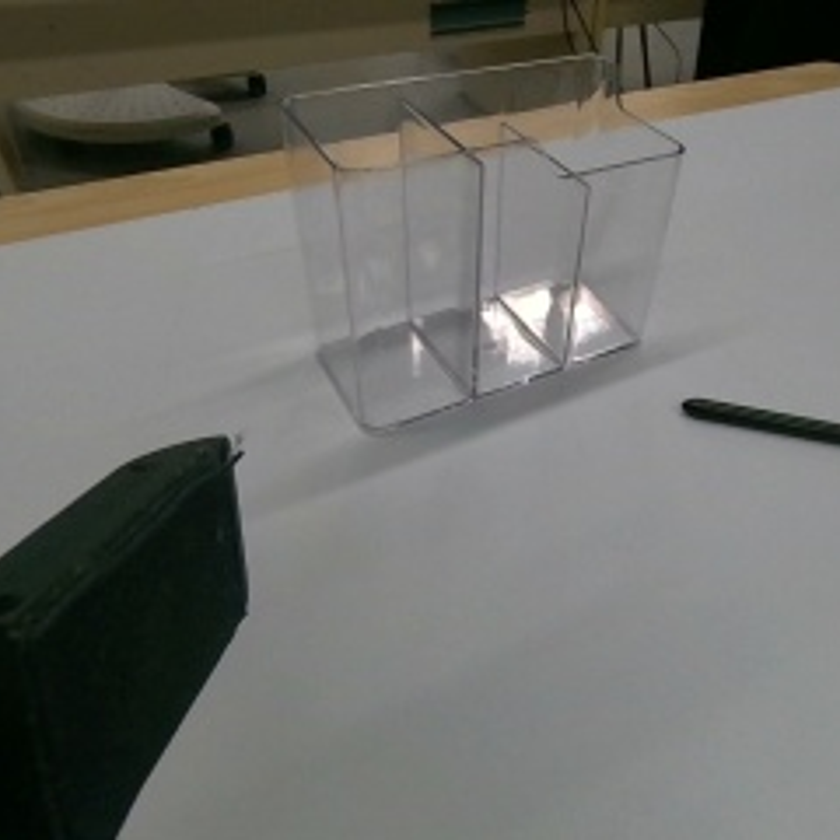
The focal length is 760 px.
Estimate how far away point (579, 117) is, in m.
0.298
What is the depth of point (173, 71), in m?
1.293
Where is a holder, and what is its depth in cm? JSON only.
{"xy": [488, 180], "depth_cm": 22.9}
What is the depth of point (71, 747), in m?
0.061
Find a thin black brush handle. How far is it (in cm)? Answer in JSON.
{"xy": [719, 411], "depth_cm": 28.9}
